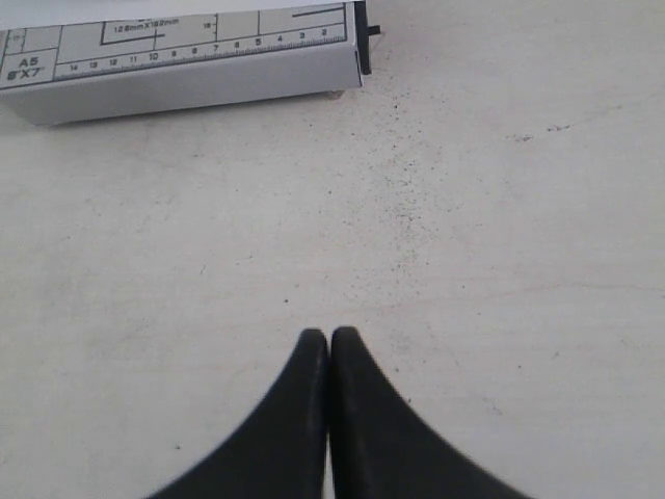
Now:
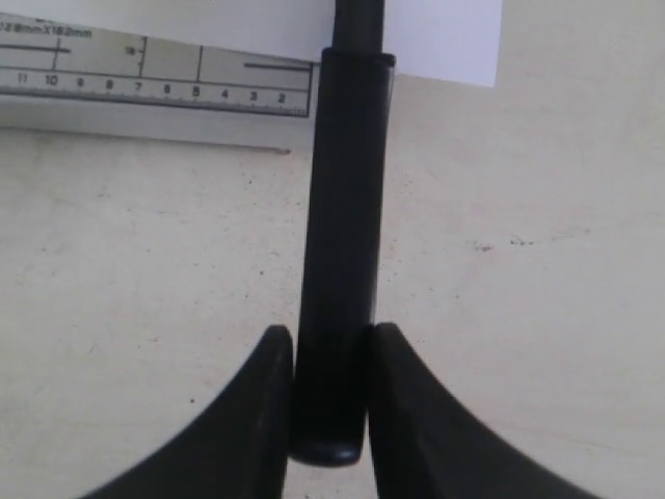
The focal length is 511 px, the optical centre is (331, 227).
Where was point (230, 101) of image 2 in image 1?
[284, 43]
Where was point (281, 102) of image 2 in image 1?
[324, 35]
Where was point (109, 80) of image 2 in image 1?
[194, 48]
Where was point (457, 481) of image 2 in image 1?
on the gripper
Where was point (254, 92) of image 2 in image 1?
[302, 32]
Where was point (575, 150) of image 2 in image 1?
[591, 45]
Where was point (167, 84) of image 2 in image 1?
[237, 41]
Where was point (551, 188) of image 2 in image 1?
[576, 79]
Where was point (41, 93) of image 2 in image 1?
[146, 66]
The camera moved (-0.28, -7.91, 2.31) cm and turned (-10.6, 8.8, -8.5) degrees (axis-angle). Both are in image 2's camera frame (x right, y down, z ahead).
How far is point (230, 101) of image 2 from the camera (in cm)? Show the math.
Same point in image 1: (284, 43)
Lens distortion: small
Corrected for the turn = (284, 43) rotated by (10.6, -8.8, 8.5) degrees = (234, -91)
Shift in y = -91 - 101 = -192 px
Pixels from centre = -91 - 227 = -318 px
Depth = (focal length * move down - pixels from centre * move ahead) / shift = (511 * (-7.91) - (-318) * 2.31) / (-192) = (-4042.01 - (-734.58)) / (-192) = -3307.43 / (-192) = 17.2 cm
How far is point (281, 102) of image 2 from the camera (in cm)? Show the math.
Same point in image 1: (324, 35)
Lens distortion: small
Corrected for the turn = (324, 35) rotated by (10.6, -8.8, 8.5) degrees = (280, -90)
Shift in y = -90 - 102 = -192 px
Pixels from centre = -90 - 227 = -317 px
Depth = (focal length * move down - pixels from centre * move ahead) / shift = (511 * (-7.91) - (-317) * 2.31) / (-192) = (-4042.01 - (-732.27)) / (-192) = -3309.74 / (-192) = 17.2 cm
